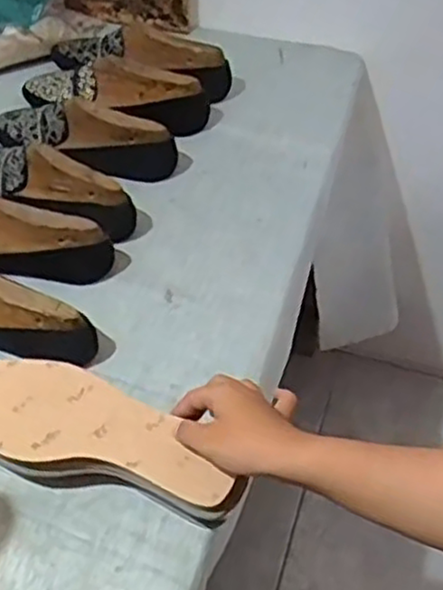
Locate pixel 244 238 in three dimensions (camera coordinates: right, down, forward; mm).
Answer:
(26, -63, 806)

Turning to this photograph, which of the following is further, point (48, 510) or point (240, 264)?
point (240, 264)

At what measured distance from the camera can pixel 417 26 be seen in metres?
0.878

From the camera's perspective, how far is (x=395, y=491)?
485 millimetres

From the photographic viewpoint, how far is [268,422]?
53.6 centimetres

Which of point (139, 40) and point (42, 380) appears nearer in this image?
point (42, 380)

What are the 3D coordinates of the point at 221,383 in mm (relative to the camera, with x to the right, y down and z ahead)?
(0, 70, 572)

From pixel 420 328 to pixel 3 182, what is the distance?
0.931 m

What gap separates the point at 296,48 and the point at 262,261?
15.10 inches

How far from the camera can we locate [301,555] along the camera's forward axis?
1293 millimetres

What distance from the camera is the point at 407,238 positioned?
4.260 feet

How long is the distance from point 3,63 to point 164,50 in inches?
9.56

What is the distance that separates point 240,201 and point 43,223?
0.237 meters

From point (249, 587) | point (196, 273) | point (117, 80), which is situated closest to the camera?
point (196, 273)

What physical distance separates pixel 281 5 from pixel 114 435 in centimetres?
64.3

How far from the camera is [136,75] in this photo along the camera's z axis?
882mm

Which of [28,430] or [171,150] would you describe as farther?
[171,150]

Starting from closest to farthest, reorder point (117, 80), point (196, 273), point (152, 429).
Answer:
point (152, 429), point (196, 273), point (117, 80)

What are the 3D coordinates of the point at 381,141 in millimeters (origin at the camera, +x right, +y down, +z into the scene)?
(253, -245, 1139)

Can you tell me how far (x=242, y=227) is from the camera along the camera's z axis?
0.819 meters

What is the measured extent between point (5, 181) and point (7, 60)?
265 mm

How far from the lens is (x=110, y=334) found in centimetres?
73.6

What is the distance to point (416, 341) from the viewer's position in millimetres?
1477
